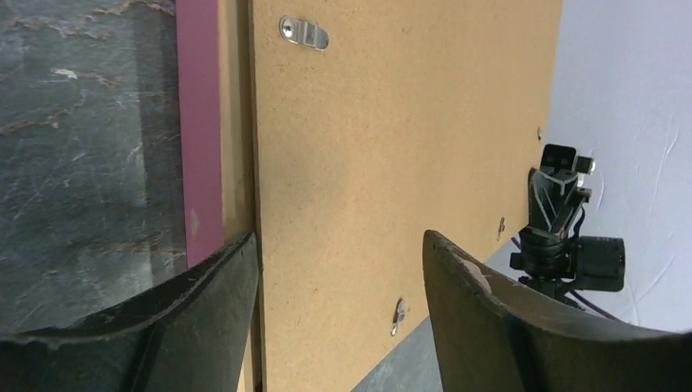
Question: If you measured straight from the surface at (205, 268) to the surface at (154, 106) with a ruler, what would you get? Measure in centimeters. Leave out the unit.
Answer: 5.9

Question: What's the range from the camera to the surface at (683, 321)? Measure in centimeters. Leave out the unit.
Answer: 65.3

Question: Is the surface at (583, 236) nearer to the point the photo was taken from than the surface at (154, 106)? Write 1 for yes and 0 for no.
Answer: 0

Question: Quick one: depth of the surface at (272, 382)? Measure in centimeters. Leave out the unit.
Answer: 16.9

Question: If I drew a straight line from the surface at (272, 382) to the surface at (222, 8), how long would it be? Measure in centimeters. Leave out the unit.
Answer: 14.1

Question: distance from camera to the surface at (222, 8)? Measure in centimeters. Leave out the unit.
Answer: 12.2

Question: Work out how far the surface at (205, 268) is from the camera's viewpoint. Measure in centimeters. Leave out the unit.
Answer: 10.7

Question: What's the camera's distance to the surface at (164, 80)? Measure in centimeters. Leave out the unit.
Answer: 13.3

